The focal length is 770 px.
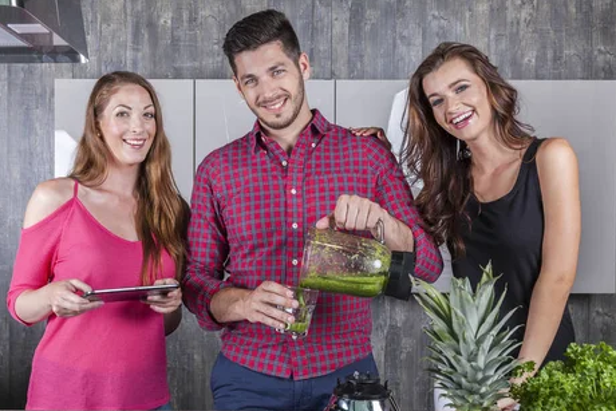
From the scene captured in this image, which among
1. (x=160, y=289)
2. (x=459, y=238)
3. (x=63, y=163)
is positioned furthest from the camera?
(x=63, y=163)

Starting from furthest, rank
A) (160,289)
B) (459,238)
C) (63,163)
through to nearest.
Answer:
(63,163) > (459,238) > (160,289)

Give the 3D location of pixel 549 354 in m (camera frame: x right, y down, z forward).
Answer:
(0.64, 0.39, 2.06)

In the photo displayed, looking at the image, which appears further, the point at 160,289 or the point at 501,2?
the point at 501,2

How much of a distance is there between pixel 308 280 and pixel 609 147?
8.01 feet

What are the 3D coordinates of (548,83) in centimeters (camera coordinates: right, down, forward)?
(109, -55, 354)

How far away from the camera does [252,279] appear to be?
6.76 feet

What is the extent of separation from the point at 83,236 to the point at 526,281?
121 centimetres

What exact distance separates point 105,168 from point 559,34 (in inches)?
98.3

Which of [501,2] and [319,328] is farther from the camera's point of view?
[501,2]

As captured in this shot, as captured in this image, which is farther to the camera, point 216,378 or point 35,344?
point 35,344

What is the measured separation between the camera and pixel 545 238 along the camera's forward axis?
2.04 metres

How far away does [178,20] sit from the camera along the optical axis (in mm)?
3712

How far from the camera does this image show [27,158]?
3725 mm

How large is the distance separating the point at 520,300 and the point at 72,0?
134cm

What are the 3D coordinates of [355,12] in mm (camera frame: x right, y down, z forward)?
(229, -933, 3736)

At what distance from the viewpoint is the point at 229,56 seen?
2116mm

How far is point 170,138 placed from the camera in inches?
137

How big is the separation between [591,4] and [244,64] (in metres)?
2.40

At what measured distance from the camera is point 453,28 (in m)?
3.75

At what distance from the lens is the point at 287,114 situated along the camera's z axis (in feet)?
6.77

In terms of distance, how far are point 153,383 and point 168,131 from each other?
1.64 m

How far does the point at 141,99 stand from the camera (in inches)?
86.6
